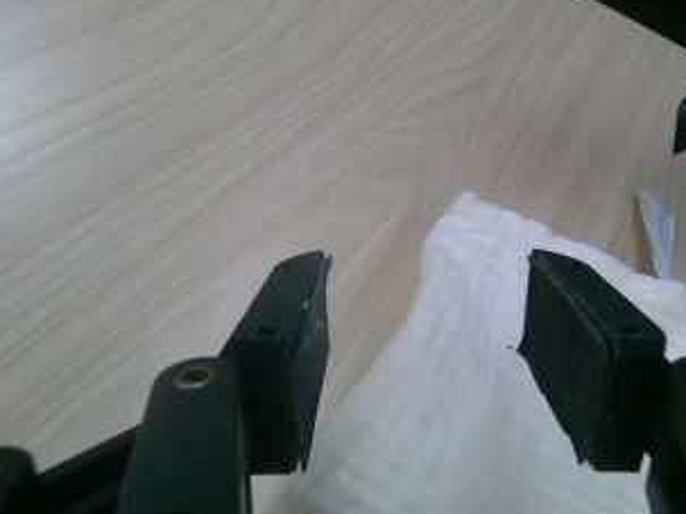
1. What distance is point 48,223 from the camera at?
18.6 centimeters.
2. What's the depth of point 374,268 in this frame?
20.1 centimeters.
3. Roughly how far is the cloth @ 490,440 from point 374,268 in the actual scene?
7.8 centimeters.
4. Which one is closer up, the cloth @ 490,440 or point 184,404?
Point 184,404.
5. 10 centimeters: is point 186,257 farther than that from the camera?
Yes.
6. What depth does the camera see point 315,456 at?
15.3 centimeters.
